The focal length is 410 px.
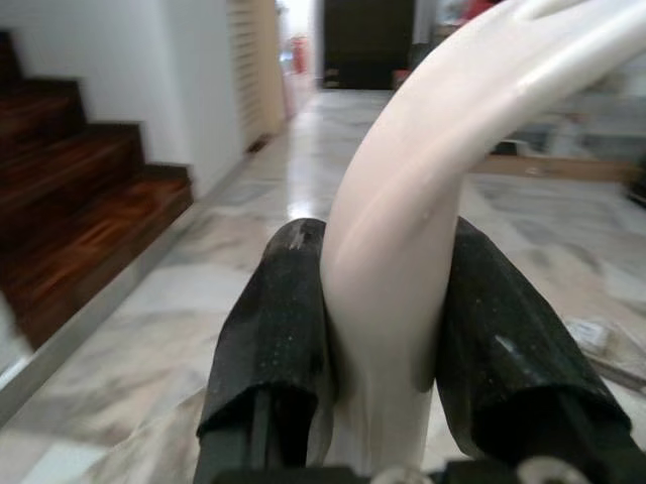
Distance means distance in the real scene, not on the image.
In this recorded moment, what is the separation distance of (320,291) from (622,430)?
0.070m

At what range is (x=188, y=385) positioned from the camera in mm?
1000

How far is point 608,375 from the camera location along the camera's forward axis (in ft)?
3.271

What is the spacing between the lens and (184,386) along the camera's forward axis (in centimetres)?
99.8

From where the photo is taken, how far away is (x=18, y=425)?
3.004ft

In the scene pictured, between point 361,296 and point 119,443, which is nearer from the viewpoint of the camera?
point 361,296

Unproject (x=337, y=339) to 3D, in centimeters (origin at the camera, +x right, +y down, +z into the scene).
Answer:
(0.2, 1.7, 6.6)

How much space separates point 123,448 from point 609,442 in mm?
1018

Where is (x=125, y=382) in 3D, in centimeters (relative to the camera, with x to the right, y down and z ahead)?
(-48.9, 36.3, 100.8)

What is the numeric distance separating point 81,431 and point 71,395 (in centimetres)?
11.2

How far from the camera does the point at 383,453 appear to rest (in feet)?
0.264

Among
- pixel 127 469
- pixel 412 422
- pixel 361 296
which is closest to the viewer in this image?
pixel 361 296

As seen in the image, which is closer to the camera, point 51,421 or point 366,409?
point 366,409

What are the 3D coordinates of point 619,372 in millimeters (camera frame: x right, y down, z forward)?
(728, 336, 1004)

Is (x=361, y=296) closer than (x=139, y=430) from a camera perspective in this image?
Yes

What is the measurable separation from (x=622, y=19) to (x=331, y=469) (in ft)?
0.310

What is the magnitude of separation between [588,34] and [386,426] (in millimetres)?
81

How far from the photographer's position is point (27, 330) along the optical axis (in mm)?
944

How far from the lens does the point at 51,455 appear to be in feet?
2.827

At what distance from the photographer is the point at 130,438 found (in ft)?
2.925

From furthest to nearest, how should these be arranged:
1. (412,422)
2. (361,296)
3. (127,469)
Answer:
(127,469)
(412,422)
(361,296)

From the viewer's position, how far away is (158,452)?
866mm
